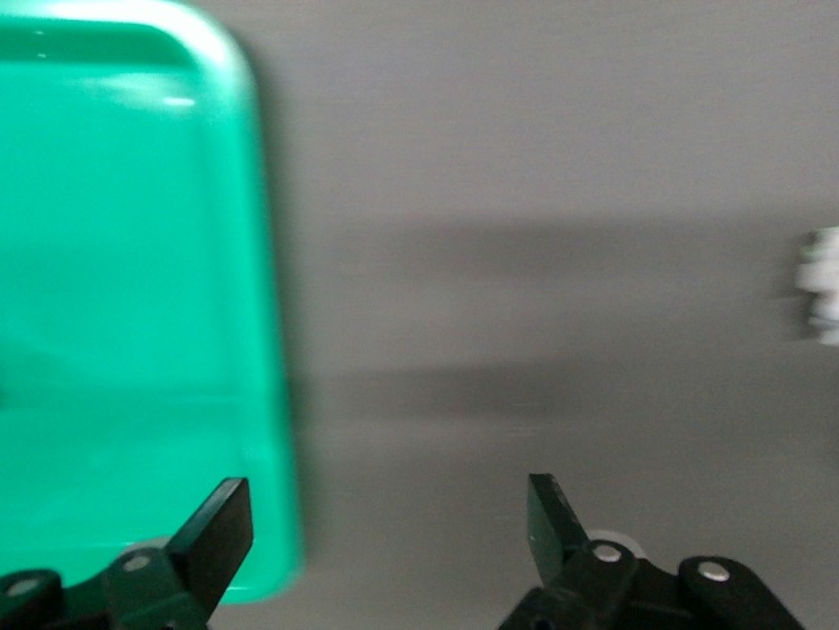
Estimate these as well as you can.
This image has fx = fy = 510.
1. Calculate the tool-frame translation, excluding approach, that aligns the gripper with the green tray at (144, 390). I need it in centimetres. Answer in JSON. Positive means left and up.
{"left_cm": 15.2, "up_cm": 1.0}
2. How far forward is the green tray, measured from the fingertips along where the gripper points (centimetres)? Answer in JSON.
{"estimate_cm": 13.0}
